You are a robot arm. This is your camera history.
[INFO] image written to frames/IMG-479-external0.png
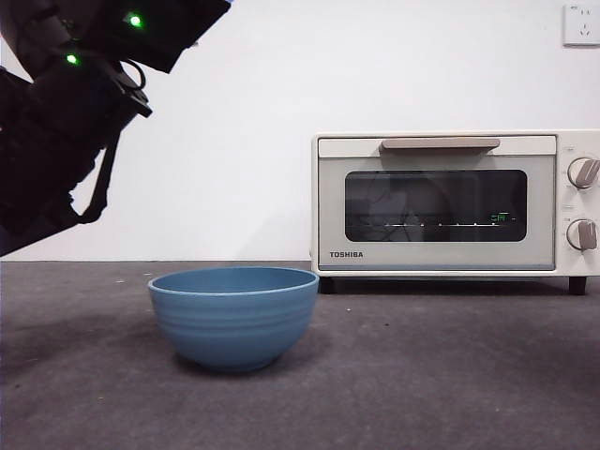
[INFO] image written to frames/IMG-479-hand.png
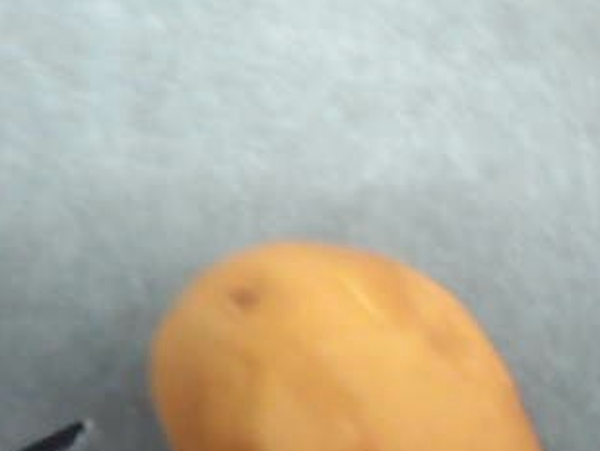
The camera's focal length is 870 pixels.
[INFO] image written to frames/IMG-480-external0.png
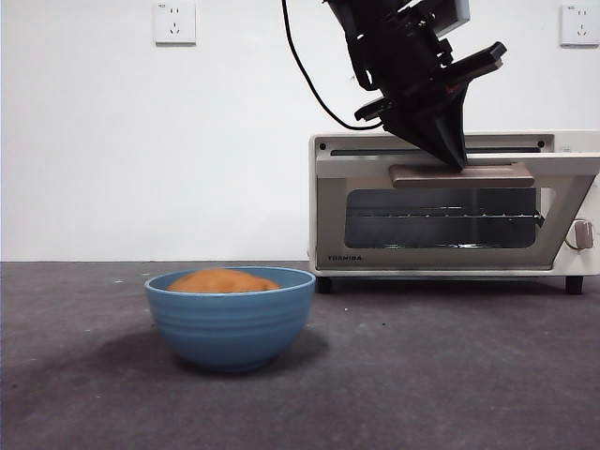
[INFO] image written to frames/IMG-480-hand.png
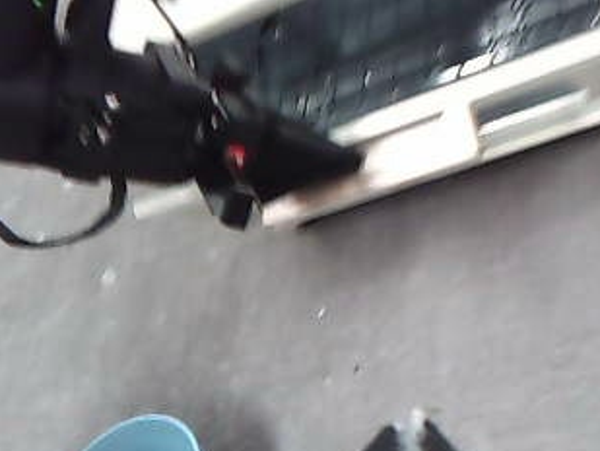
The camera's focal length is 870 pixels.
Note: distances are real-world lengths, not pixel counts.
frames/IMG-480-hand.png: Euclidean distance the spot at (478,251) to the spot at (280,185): 140 mm.
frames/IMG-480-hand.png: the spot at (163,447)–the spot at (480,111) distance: 302 mm.
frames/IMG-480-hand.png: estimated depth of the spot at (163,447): 574 mm.
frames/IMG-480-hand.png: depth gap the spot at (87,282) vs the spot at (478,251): 211 mm.
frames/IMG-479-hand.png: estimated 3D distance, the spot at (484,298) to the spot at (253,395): 80 mm.
